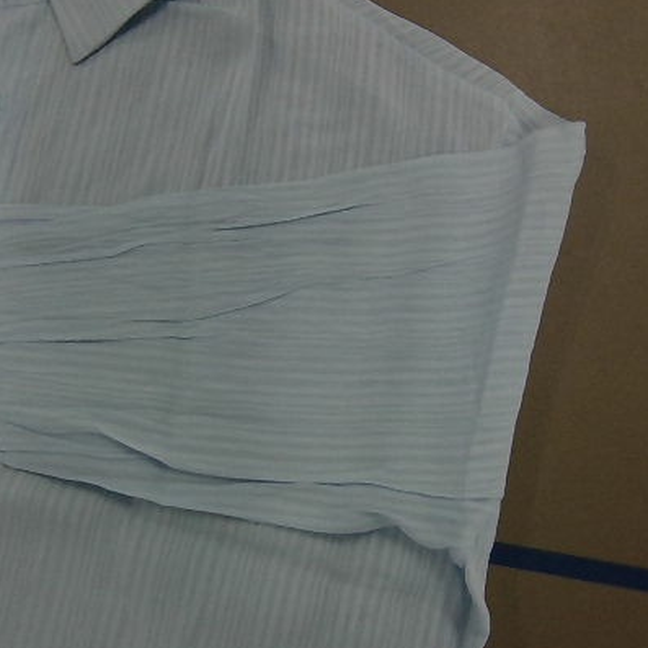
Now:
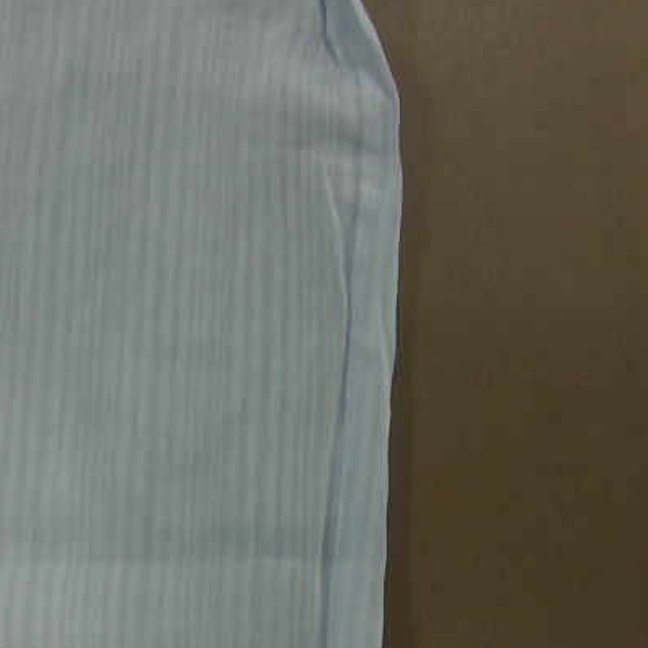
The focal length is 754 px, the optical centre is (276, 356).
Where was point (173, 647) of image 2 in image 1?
out of view
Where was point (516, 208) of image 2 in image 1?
out of view
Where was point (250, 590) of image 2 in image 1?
out of view
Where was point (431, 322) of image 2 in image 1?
out of view
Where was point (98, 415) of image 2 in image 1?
out of view
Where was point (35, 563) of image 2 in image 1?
out of view
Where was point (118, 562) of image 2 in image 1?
out of view
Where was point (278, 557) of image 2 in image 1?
out of view
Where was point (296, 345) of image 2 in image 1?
out of view
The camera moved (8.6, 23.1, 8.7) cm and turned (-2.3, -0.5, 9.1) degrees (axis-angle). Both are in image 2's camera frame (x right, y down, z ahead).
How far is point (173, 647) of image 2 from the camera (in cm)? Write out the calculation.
Same point in image 1: out of view, so can't triangulate
Estimated depth ≈ 22.0 cm
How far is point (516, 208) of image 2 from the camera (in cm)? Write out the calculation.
Same point in image 1: out of view, so can't triangulate
Estimated depth ≈ 23.0 cm
